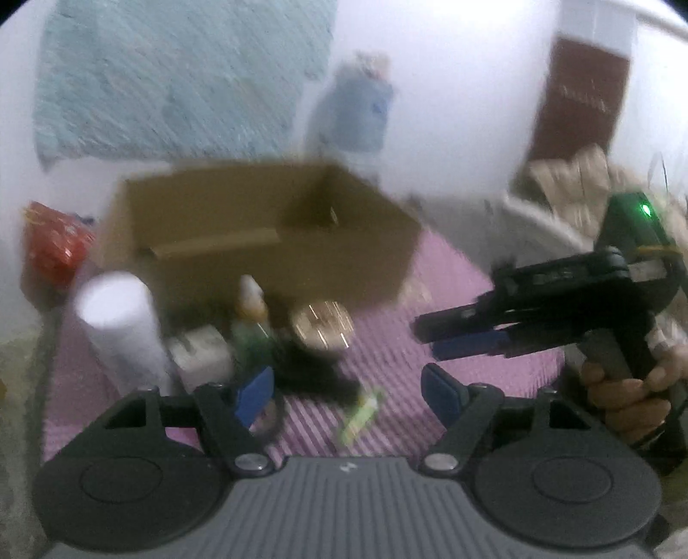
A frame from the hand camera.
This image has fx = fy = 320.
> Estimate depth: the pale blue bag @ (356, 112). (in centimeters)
It's about 139.8 cm away.
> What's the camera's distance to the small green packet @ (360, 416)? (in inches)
I'd estimate 10.0 in.
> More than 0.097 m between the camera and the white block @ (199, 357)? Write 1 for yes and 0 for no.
1
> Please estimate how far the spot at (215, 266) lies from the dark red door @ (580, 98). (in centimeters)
Looks like 324.2 cm.
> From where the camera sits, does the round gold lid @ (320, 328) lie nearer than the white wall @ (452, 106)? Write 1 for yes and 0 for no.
1
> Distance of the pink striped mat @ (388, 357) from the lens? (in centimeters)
Somewhere near 32.0 cm.
